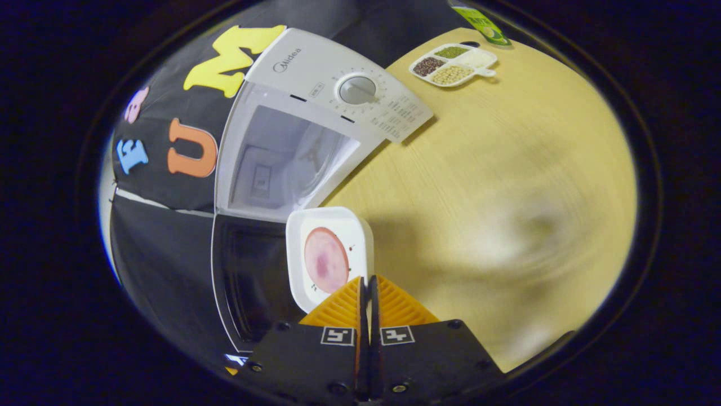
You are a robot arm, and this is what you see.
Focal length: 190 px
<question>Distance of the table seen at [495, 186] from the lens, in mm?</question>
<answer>158</answer>
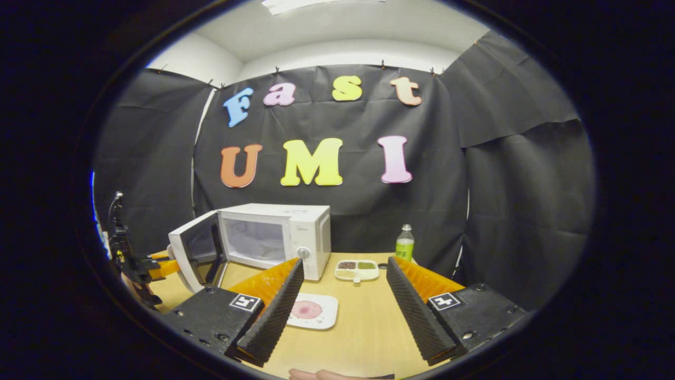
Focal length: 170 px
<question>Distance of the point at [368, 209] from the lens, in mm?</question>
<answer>791</answer>
